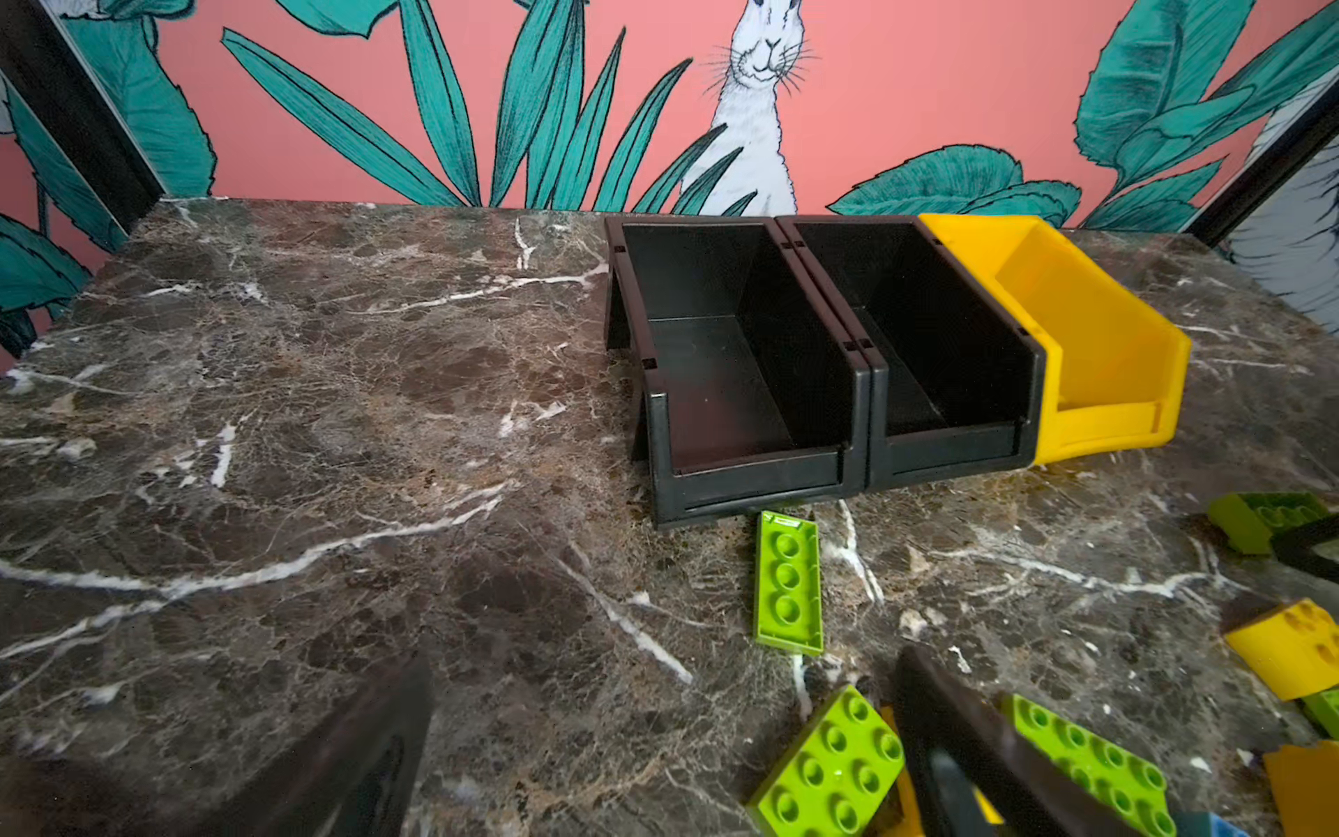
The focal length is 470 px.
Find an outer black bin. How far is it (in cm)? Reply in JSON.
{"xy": [750, 399], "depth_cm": 32.7}
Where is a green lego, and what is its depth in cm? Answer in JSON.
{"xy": [788, 602], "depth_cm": 24.0}
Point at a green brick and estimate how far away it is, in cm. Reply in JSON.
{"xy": [1127, 782], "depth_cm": 20.7}
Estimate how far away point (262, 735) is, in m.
0.189
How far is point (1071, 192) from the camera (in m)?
0.576
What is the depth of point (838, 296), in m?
0.280
